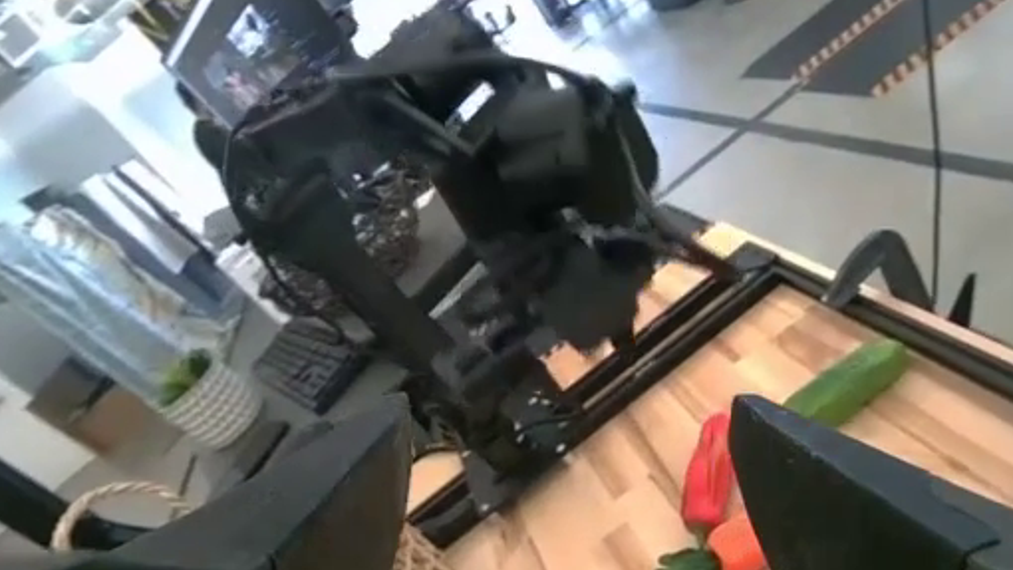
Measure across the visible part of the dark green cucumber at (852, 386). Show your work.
Real span ≈ 4.0 cm
Edge pixels: (836, 364), (866, 404)
Span in the image = √((866 − 836)² + (404 − 364)²) = 50 px
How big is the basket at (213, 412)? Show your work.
Real span ≈ 12.1 cm
Edge pixels: (193, 386), (241, 434)
Span in the image = √((241 − 193)² + (434 − 386)²) = 68 px
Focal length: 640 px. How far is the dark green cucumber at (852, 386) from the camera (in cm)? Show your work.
Distance from the camera = focal length × real span / span in the image = 640 × 4.0 / 50 = 51.2 cm
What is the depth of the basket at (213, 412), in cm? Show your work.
Distance from the camera = focal length × real span / span in the image = 640 × 12.1 / 68 = 113.9 cm
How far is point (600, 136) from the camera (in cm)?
32.6
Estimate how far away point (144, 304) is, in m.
4.76
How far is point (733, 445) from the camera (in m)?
0.11
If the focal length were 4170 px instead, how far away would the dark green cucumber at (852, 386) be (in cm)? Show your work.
Distance from the camera = focal length × real span / span in the image = 4170 × 4.0 / 50 = 333.6 cm
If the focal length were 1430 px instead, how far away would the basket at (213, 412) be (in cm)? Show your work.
Distance from the camera = focal length × real span / span in the image = 1430 × 12.1 / 68 = 254.5 cm
